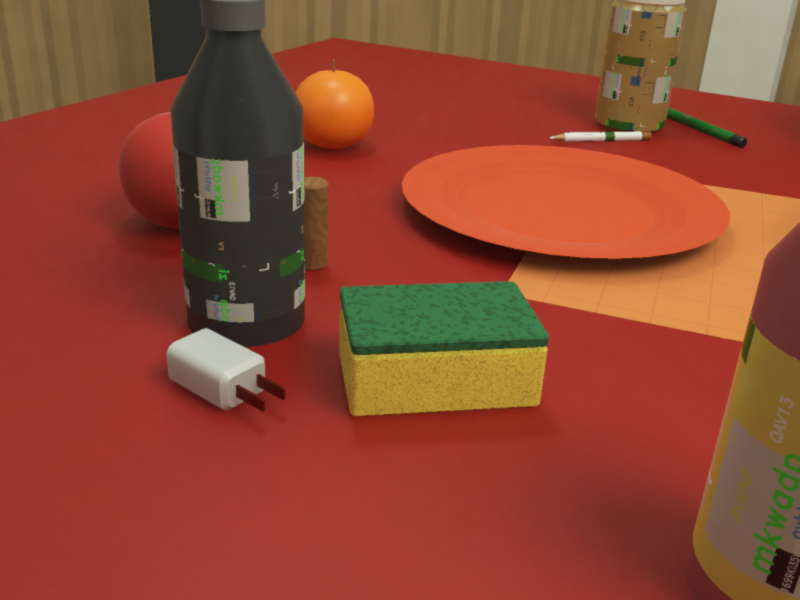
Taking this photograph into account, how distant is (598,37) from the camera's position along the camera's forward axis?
11.693ft

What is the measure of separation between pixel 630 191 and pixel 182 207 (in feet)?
1.282

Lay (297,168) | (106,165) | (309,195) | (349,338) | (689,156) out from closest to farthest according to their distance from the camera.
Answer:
(349,338) → (297,168) → (309,195) → (106,165) → (689,156)

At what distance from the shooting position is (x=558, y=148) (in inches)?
29.37

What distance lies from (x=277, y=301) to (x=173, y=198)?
0.146 m

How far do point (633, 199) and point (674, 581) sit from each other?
409 millimetres

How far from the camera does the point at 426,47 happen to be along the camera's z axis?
3439mm

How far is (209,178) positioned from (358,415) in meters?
0.134

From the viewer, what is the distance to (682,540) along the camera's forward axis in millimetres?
333

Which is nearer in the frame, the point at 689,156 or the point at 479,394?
the point at 479,394

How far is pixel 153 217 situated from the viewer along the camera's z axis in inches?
22.19

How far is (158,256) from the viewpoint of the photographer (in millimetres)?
548

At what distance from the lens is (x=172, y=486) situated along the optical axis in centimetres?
34.9

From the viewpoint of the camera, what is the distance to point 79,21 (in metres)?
3.139

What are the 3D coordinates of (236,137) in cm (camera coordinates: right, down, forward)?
(-7.7, -7.6, 39.9)

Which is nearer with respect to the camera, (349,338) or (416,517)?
(416,517)

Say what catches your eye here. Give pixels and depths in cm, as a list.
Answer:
- cylinder (316,223): 52.3 cm
- pen (707,128): 86.1 cm

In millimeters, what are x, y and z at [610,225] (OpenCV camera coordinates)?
(153, -54, 618)
